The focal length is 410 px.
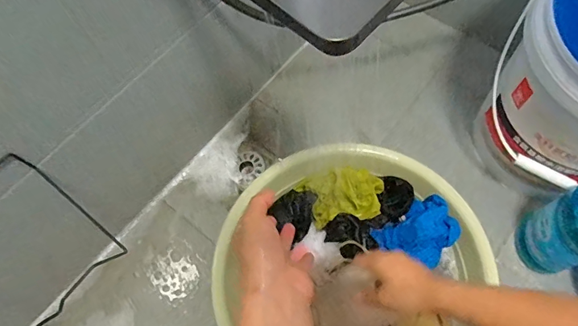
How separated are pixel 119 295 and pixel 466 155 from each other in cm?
70.8

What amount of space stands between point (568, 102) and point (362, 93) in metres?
0.418

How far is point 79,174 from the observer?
59.2 centimetres

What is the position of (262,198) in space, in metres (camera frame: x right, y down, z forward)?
(-0.024, 0.032, 0.376)

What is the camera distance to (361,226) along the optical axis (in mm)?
672

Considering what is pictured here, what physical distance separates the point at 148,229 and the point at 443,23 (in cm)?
75.8

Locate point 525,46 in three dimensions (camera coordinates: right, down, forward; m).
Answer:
(0.327, -0.161, 0.572)

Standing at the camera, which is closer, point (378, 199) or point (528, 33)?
point (528, 33)

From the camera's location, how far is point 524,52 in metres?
0.574

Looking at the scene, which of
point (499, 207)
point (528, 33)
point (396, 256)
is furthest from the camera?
point (499, 207)

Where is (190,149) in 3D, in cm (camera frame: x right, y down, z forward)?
(-19.0, -2.7, 80.1)

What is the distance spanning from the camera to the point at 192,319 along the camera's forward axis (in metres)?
0.724

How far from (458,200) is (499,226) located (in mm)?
209

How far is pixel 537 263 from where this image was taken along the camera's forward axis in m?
0.700

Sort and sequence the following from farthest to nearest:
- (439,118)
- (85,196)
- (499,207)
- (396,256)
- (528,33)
(439,118), (499,207), (85,196), (528,33), (396,256)

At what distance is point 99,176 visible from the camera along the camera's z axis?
0.629 metres

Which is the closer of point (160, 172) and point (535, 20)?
point (535, 20)

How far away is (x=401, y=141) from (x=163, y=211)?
499 mm

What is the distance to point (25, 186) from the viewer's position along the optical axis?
1.736ft

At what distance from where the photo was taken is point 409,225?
2.089ft

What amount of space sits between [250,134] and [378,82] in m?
0.302

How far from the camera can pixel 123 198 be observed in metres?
0.697

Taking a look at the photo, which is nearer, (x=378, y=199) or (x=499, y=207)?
(x=378, y=199)
